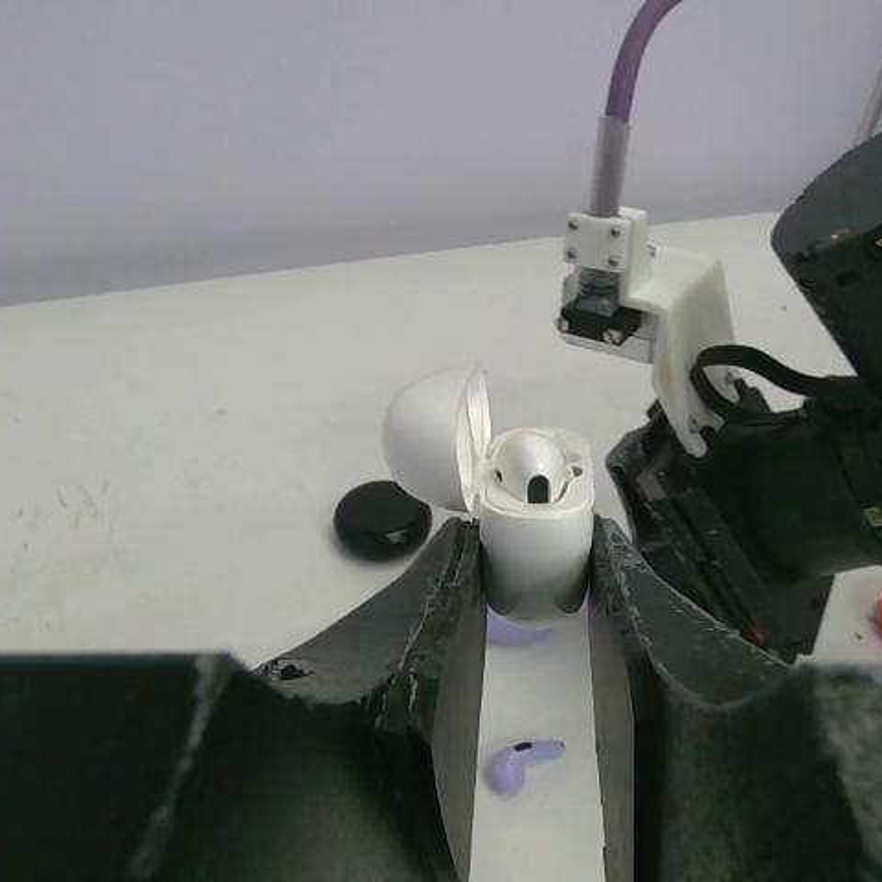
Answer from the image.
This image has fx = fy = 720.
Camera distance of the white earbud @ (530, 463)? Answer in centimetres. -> About 12.6 centimetres.
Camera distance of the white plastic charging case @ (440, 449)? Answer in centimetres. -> About 12.4 centimetres.
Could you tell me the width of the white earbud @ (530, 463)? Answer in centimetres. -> About 1.4 centimetres.
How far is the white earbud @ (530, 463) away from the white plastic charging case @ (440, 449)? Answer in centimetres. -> About 1.6 centimetres.
